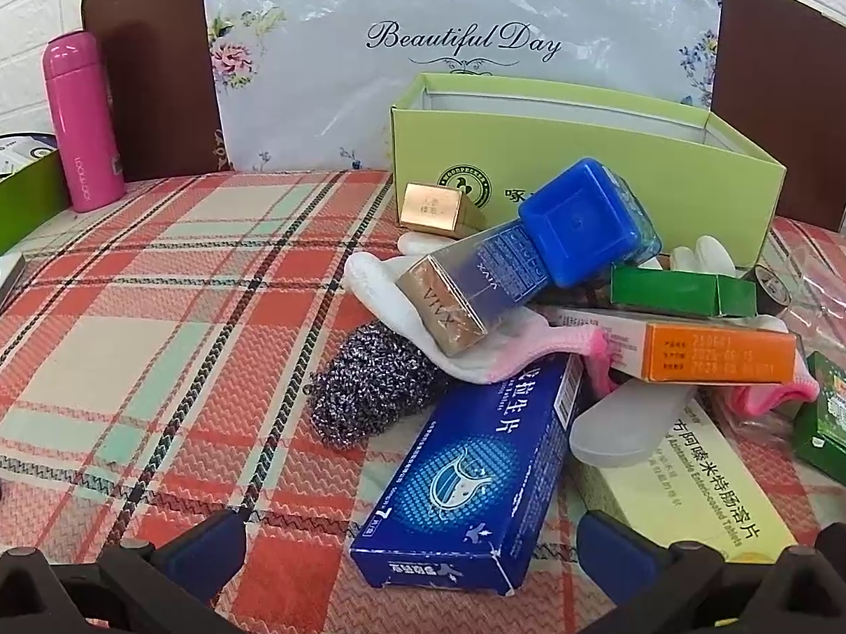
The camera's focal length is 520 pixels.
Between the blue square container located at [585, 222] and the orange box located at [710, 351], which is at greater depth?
The blue square container.

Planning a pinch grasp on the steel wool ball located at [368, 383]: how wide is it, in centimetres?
Approximately 3.7 centimetres.

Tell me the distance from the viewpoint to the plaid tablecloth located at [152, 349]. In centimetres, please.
Approximately 26.8 centimetres.

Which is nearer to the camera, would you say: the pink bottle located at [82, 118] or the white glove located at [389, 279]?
The white glove.

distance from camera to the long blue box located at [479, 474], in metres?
Approximately 0.162 metres.

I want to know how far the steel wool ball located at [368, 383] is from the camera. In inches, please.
Approximately 8.0 inches.

